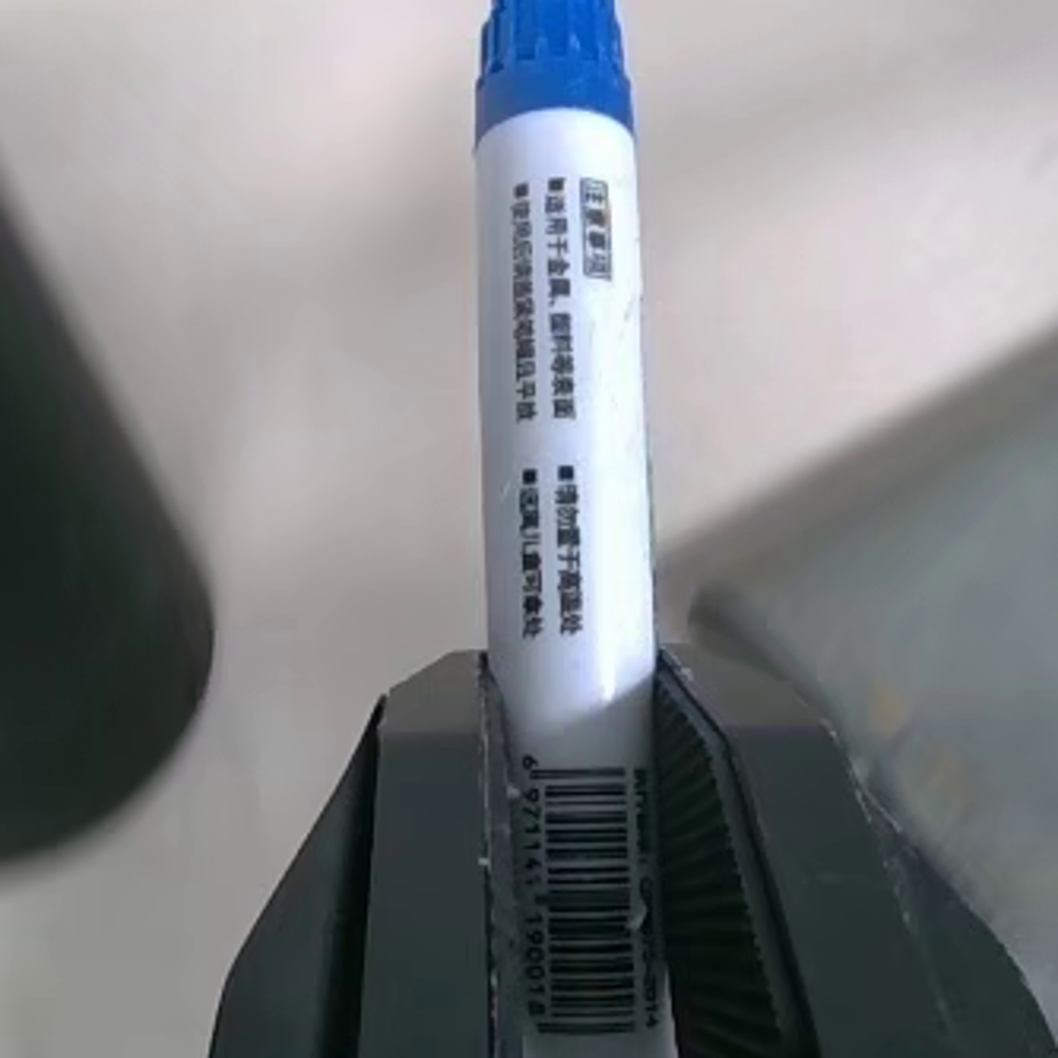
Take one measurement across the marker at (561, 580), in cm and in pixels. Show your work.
Real size ≈ 1.3 cm
Opposite edges: (488, 584), (650, 576)
Size in pixels = √((650 - 488)² + (584 - 576)²) = 162 px
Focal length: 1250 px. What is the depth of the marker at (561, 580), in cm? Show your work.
Distance from the camera = focal length × real size / size in pixels = 1250 × 1.3 / 162 = 10.0 cm
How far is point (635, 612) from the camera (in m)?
0.097
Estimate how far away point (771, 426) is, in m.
0.185
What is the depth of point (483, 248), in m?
0.108
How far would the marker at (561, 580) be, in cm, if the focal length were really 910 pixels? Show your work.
Distance from the camera = focal length × real size / size in pixels = 910 × 1.3 / 162 = 7.3 cm
